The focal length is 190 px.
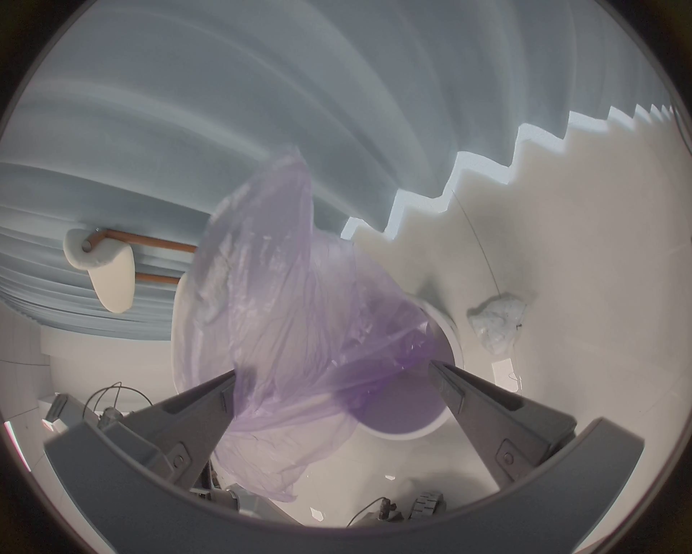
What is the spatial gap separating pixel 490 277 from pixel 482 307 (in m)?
0.07

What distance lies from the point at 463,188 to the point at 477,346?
39.4 centimetres

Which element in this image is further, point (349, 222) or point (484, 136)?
point (349, 222)

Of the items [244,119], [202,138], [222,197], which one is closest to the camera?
[244,119]

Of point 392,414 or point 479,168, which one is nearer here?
point 392,414

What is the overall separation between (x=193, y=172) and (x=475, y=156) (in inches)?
25.52

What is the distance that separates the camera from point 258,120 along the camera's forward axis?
8.39 inches

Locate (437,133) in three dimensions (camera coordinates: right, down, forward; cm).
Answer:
(18.4, -28.4, 28.1)

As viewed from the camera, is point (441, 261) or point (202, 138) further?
point (441, 261)

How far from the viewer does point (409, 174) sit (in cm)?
38.1

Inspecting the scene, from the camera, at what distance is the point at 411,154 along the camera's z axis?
301 millimetres

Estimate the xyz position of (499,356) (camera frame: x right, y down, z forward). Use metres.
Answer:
(0.345, 0.170, 0.318)

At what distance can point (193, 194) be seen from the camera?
0.966ft

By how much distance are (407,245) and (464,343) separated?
290 millimetres

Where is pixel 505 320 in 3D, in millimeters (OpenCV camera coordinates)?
(317, 79, 287)

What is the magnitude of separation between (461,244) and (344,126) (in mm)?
373

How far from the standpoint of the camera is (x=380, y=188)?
1.460ft

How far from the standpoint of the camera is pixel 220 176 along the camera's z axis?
0.31 m

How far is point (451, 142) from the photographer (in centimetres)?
32.6

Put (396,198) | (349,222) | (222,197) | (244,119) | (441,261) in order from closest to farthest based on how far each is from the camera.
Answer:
(244,119)
(222,197)
(441,261)
(396,198)
(349,222)

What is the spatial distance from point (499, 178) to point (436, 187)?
181 millimetres

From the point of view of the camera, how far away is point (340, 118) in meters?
0.28

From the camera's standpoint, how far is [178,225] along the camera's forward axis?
37.7 centimetres
